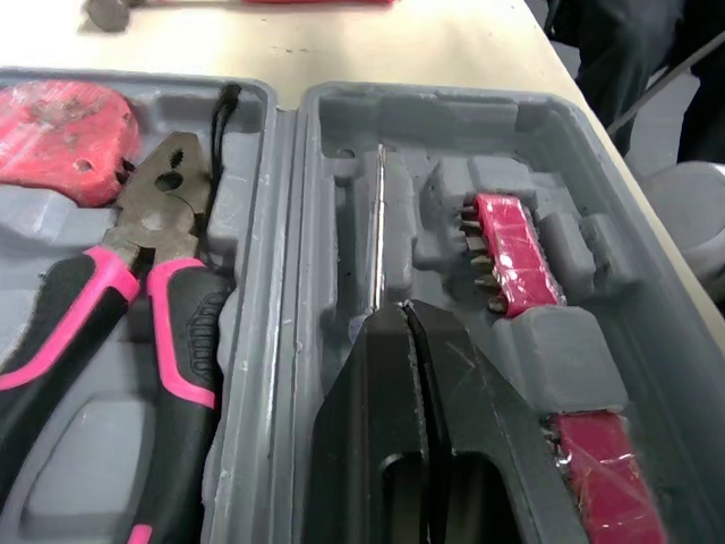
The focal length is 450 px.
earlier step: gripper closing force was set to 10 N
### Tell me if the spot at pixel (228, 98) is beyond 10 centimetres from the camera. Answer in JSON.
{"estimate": true}

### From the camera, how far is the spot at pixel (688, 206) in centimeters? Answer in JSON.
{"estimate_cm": 27.6}

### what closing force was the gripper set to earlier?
10 N

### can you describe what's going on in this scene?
an open grey plastic tool case sits on a pale tabletop, with a few hand tools and red pieces in its molded slots. a black gripper is reaching in over the right half, close to a thin metal shaft. part of someone in dark clothing seems to be visible at the top right.

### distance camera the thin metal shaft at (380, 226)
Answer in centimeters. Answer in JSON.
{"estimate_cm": 14.2}

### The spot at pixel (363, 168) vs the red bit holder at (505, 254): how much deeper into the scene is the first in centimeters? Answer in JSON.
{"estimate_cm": 2.4}

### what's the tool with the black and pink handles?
a pair of pliers

